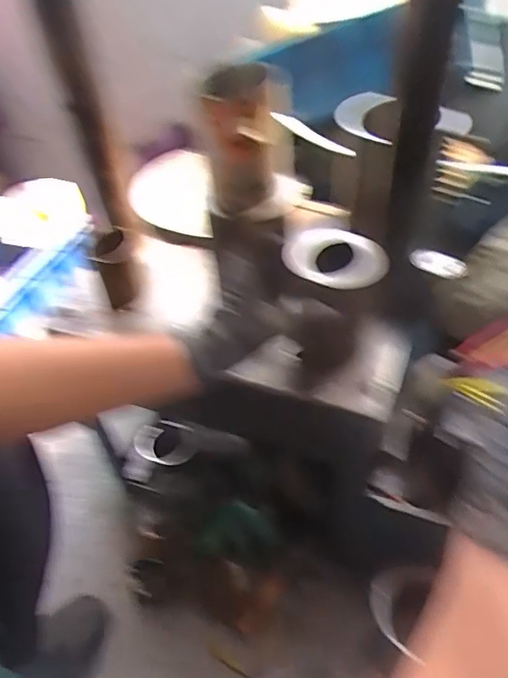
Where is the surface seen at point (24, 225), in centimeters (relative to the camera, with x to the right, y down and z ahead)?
(-53.5, -26.5, 124.4)

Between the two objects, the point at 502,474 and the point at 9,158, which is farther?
the point at 9,158

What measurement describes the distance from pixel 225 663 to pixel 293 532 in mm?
213

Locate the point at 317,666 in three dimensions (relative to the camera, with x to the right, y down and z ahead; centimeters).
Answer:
(9.2, 47.3, 77.2)

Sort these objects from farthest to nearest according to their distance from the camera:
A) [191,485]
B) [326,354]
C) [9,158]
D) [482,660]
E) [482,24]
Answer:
[9,158] → [191,485] → [482,24] → [326,354] → [482,660]

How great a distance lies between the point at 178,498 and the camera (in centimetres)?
92.7

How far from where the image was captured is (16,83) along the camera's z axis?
0.881 meters

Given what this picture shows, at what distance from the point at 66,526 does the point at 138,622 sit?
0.807 ft

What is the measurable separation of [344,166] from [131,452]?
0.632 m

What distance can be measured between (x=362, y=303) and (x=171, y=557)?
546 mm

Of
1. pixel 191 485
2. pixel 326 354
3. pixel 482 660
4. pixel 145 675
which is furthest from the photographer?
pixel 191 485

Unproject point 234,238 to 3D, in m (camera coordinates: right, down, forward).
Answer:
(-0.028, -0.140, 0.743)

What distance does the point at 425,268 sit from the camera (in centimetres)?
62.4

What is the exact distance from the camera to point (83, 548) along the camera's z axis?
97.4 cm

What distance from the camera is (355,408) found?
0.583m

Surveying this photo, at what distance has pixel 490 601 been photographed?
0.814 feet

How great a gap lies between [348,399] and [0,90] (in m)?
0.821

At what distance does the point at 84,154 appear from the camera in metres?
0.970

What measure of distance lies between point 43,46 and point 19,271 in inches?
29.83

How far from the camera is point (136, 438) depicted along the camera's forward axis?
1002 mm

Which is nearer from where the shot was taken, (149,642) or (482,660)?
(482,660)

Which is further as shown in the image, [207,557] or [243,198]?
[207,557]

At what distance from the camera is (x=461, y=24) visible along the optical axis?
71.2 cm
